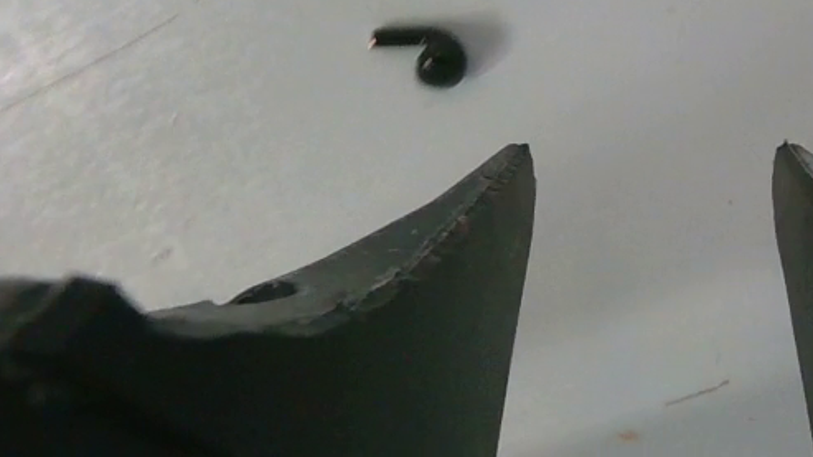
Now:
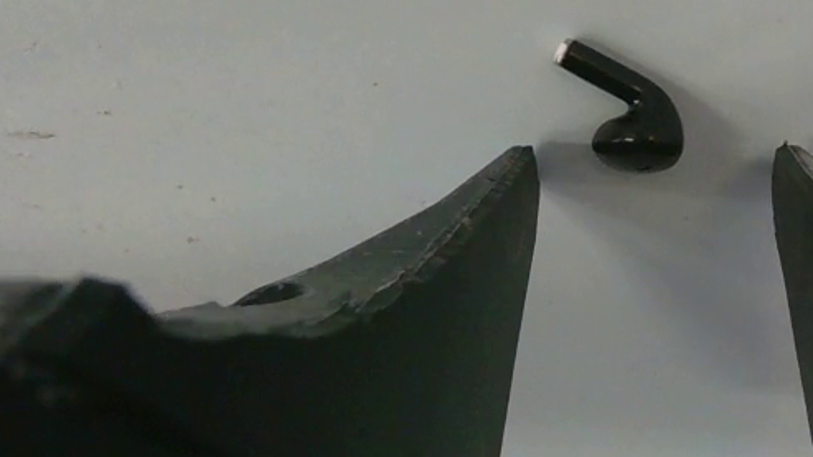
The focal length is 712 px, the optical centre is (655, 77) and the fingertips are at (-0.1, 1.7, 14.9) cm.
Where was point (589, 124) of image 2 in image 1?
[413, 73]
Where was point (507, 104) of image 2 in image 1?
[357, 95]
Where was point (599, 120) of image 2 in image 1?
[412, 66]
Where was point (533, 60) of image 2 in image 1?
[361, 57]
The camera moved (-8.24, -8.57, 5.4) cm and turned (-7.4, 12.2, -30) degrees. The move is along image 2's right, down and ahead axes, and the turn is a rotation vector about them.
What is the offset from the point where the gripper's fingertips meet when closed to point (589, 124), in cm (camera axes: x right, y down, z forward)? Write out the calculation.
Same point in image 1: (413, 73)
Lens distortion: small
Corrected for the turn = (413, 73) rotated by (7.4, -12.2, 30) degrees = (293, -199)
Disparity in y = -199 - 124 = -323 px
Pixels from centre = -199 - 77 = -276 px
Depth = (focal length * move down - pixels from centre * move ahead) / disparity = (712 * (-8.57) - (-276) * 5.4) / (-323) = (-6101.84 - (-1490.4)) / (-323) = -4611.44 / (-323) = 14.3 cm
Right of the camera = (x - centre x) * depth / focal length = (589 - 655) * 14.3 / 712 = -1.3 cm
Down from the camera = (y - centre y) * depth / focal length = (124 - 77) * 14.3 / 712 = 0.9 cm
Offset = (right, down, depth) - fingertips = (-1.3, 0.9, 14.3) - (-0.1, 1.7, 14.9) = (-1.2, -0.8, -0.6) cm
Between the fingers? yes
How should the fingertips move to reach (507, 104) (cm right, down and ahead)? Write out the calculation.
Same point in image 1: (357, 95)
Lens distortion: small
Corrected for the turn = (357, 95) rotated by (7.4, -12.2, 30) degrees = (219, -213)
Disparity in y = -213 - 104 = -317 px
Pixels from centre = -213 - 77 = -290 px
Depth = (focal length * move down - pixels from centre * move ahead) / disparity = (712 * (-8.57) - (-290) * 5.4) / (-317) = (-6101.84 - (-1566)) / (-317) = -4535.84 / (-317) = 14.3 cm
Right of the camera = (x - centre x) * depth / focal length = (507 - 655) * 14.3 / 712 = -3.0 cm
Down from the camera = (y - centre y) * depth / focal length = (104 - 77) * 14.3 / 712 = 0.5 cm
Offset = (right, down, depth) - fingertips = (-3.0, 0.5, 14.3) - (-0.1, 1.7, 14.9) = (-2.9, -1.2, -0.6) cm
Between the fingers? maybe
